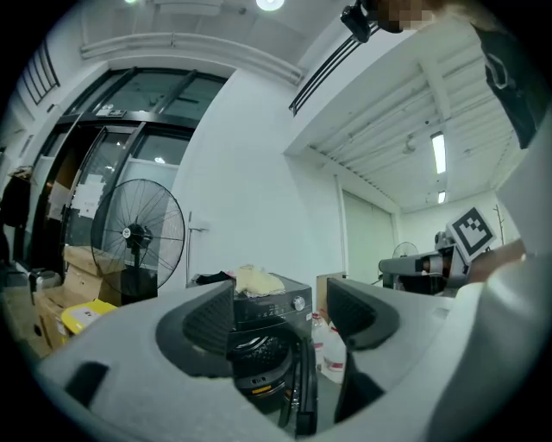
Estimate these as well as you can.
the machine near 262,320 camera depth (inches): 18
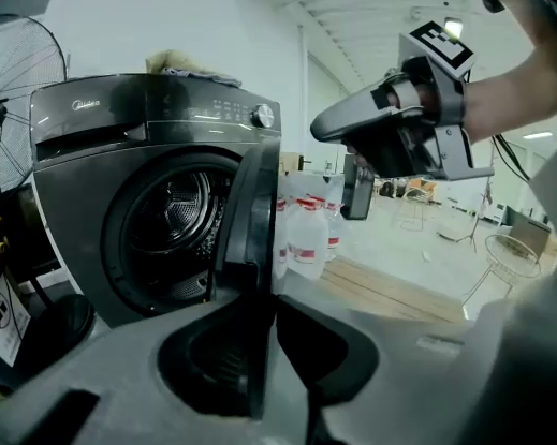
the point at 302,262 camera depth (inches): 38
